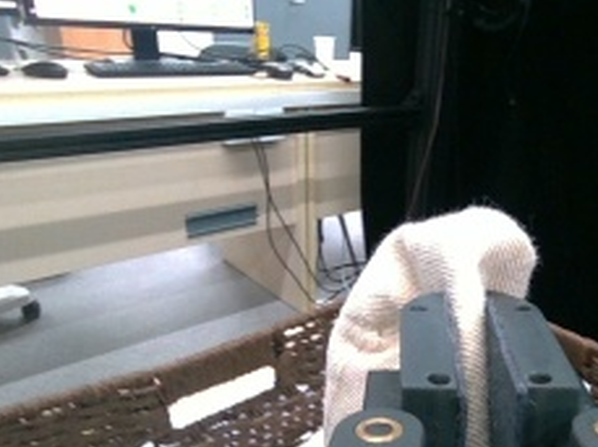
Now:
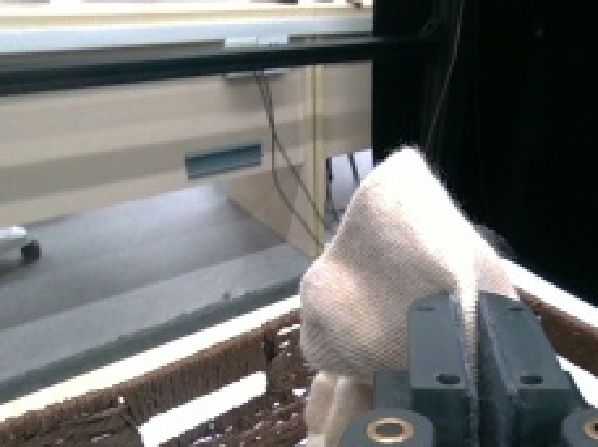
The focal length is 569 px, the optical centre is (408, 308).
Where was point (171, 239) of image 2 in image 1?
[167, 297]
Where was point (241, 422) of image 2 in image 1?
[253, 411]
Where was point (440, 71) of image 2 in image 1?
[422, 137]
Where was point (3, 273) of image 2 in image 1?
[4, 331]
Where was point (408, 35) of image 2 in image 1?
[393, 105]
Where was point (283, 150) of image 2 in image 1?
[277, 211]
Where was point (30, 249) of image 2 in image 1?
[30, 309]
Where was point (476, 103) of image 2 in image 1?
[457, 165]
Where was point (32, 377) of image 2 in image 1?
hidden
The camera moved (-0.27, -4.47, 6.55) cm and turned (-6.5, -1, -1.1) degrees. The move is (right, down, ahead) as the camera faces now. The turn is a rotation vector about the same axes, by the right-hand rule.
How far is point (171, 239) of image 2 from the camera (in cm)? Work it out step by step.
Same point in image 1: (167, 297)
Lens distortion: small
With the camera's turn undone = (167, 297) rotated by (6.5, 1, 1.1) degrees = (177, 228)
Shift in y = 228 - 239 = -11 px
Pixels from centre = 228 - 308 = -80 px
Depth = (focal length × move down - pixels from centre × move ahead) / shift = (569 × (-4.47) - (-80) × 6.55) / (-11) = (-2543.43 - (-524)) / (-11) = -2019.43 / (-11) = 183.6 cm
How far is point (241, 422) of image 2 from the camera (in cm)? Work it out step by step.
Same point in image 1: (253, 411)
Lens distortion: small
With the camera's turn undone = (253, 411) rotated by (6.5, 1, 1.1) degrees = (264, 342)
Shift in y = 342 - 422 = -80 px
Pixels from centre = 342 - 308 = 34 px
Depth = (focal length × move down - pixels from centre × move ahead) / shift = (569 × (-4.47) - 34 × 6.55) / (-80) = (-2543.43 - 222.7) / (-80) = -2766.13 / (-80) = 34.6 cm
